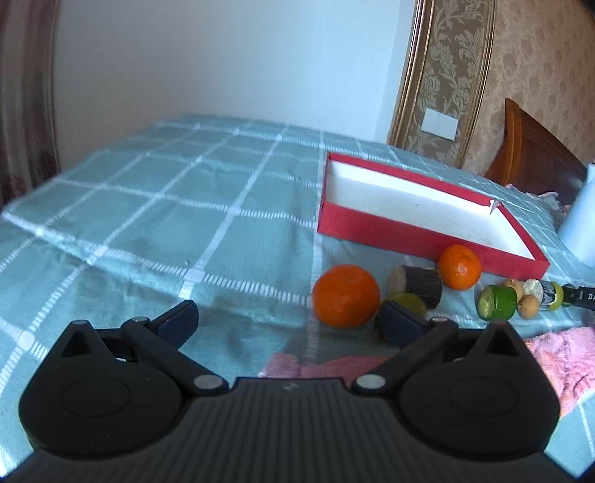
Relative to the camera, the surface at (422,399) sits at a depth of 4.9 centimetres.
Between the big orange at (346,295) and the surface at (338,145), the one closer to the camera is the big orange at (346,295).
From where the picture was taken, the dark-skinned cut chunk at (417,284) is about 18.1 centimetres away.
